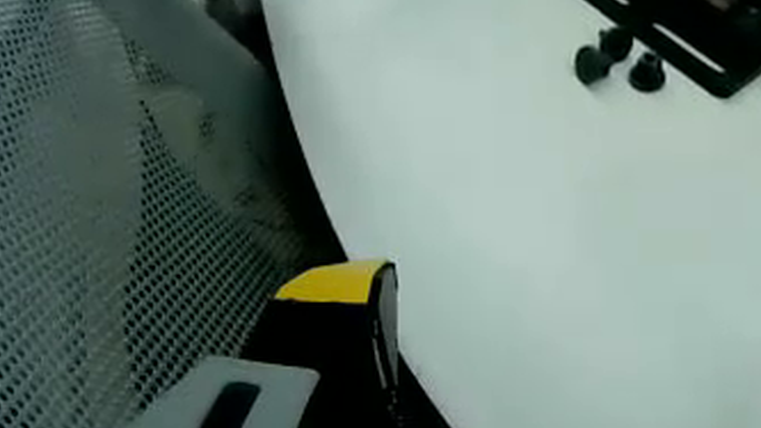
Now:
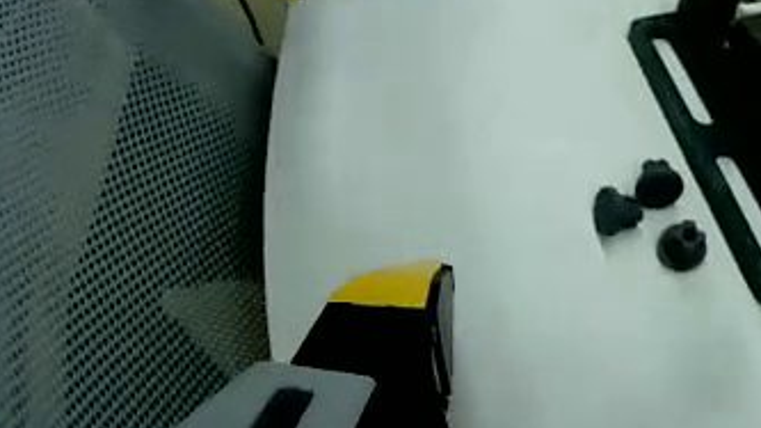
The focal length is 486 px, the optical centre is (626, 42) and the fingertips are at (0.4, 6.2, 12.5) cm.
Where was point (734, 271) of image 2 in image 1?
[689, 82]
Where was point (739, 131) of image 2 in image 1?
[654, 0]
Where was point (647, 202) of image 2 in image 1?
[612, 55]
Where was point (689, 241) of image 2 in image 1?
[652, 67]
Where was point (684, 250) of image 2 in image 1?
[651, 73]
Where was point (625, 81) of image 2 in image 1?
[559, 0]
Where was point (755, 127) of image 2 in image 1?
out of view
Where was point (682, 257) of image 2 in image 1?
[650, 79]
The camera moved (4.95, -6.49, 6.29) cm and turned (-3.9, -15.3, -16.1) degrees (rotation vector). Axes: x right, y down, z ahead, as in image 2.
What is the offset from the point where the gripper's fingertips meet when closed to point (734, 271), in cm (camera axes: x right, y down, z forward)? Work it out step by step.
In image 1: (689, 82)
Lens distortion: too large to triangulate
Estimated depth ≈ 16.7 cm
Right of the camera ≈ 4.1 cm
Down from the camera ≈ 8.7 cm
From the fingertips = (right, down, depth) − fingertips = (4.1, 8.7, 16.7) − (0.4, 6.2, 12.5) = (3.7, 2.5, 4.2) cm
Between the fingers? no
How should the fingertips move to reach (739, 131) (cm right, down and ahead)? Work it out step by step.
In image 1: (654, 0)
Lens distortion: small
With the camera's turn undone = (654, 0) rotated by (3.9, 15.3, 16.1) degrees = (805, -8)
Disparity in y = -8 − 131 = -139 px
Pixels from centre = -8 − 42 = -50 px
Depth = (focal length × move down − pixels from centre × move ahead) / disparity = (486 × (-6.49) − (-50) × 6.29) / (-139) = (-3154.14 − (-314.5)) / (-139) = -2839.64 / (-139) = 20.4 cm
Right of the camera ≈ 4.9 cm
Down from the camera ≈ 3.9 cm
From the fingertips = (right, down, depth) − fingertips = (4.9, 3.9, 20.4) − (0.4, 6.2, 12.5) = (4.5, -2.3, 7.9) cm
Between the fingers? no
